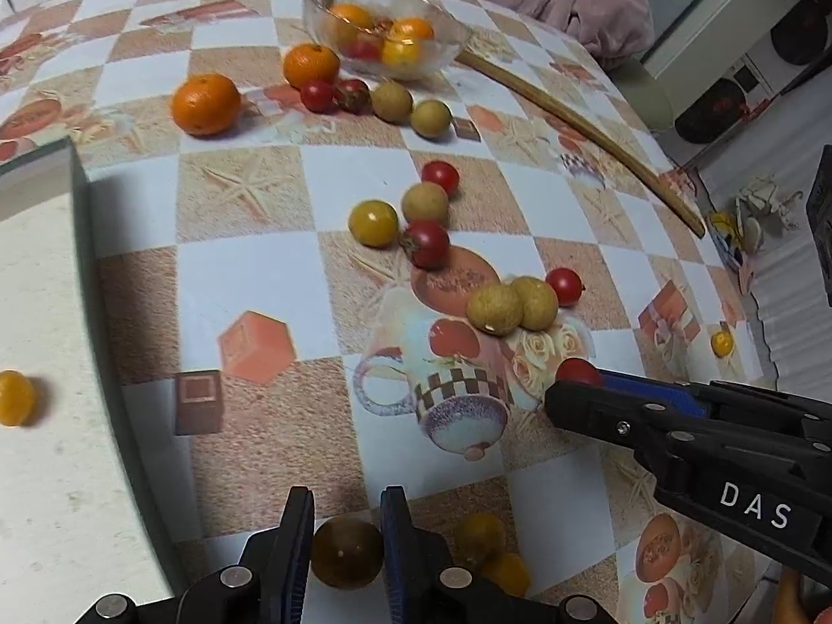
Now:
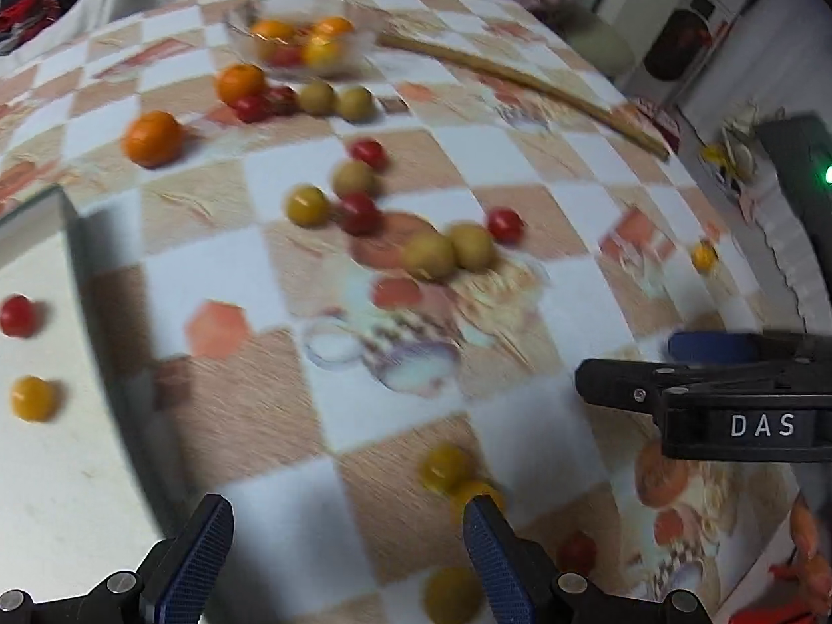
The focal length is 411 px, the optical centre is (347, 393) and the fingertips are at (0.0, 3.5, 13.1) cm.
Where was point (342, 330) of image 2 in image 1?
[396, 372]
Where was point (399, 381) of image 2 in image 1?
[446, 438]
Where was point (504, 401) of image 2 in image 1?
[540, 471]
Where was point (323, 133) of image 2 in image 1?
[392, 141]
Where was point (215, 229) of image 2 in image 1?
[266, 225]
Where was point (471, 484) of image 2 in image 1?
[502, 556]
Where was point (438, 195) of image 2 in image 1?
[503, 237]
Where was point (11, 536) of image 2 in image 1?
out of view
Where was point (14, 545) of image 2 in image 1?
out of view
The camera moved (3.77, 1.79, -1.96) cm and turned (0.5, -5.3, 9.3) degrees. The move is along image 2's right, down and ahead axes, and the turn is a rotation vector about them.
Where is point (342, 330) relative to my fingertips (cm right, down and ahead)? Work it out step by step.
Match in image 1: (396, 372)
Lens distortion: small
With the camera's turn undone = (396, 372) rotated by (-0.5, 5.3, -9.3) degrees = (431, 364)
Parallax in x = 431 − 342 = 89 px
Pixels from centre = 431 − 347 = 84 px
Depth = (focal length × move right − pixels from centre × move ahead) / parallax = (411 × 3.77 − 84 × (-1.96)) / 89 = (1549.47 − (-164.64)) / 89 = 1714.11 / 89 = 19.3 cm
Right of the camera = (x − centre x) × depth / focal length = (342 − 347) × 19.3 / 411 = -0.2 cm
Down from the camera = (y − centre y) × depth / focal length = (330 − 393) × 19.3 / 411 = -3.0 cm
Offset = (right, down, depth) − fingertips = (-0.2, -3.0, 19.3) − (0.0, 3.5, 13.1) = (-0.2, -6.5, 6.2) cm
If I closed now, would that point be between the fingertips? no
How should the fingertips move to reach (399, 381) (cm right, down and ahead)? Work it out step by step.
Match in image 1: (446, 438)
Lens distortion: small
With the camera's turn undone = (446, 438) rotated by (-0.5, 5.3, -9.3) degrees = (494, 423)
Parallax in x = 494 − 399 = 95 px
Pixels from centre = 494 − 347 = 147 px
Depth = (focal length × move right − pixels from centre × move ahead) / parallax = (411 × 3.77 − 147 × (-1.96)) / 95 = (1549.47 − (-288.12)) / 95 = 1837.59 / 95 = 19.3 cm
Right of the camera = (x − centre x) × depth / focal length = (399 − 347) × 19.3 / 411 = 2.4 cm
Down from the camera = (y − centre y) × depth / focal length = (381 − 393) × 19.3 / 411 = -0.6 cm
Offset = (right, down, depth) − fingertips = (2.4, -0.6, 19.3) − (0.0, 3.5, 13.1) = (2.4, -4.1, 6.2) cm
If I closed now, would that point be between the fingertips? no
